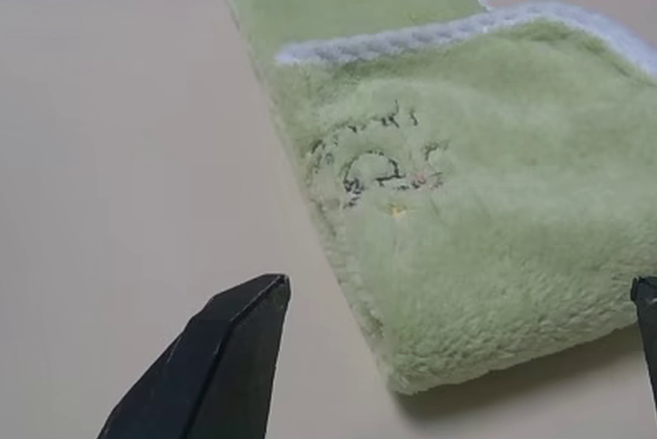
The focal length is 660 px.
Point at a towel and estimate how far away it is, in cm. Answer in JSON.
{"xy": [500, 163], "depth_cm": 16.8}
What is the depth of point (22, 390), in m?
0.172
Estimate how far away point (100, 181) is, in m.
0.229
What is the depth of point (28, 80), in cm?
27.0
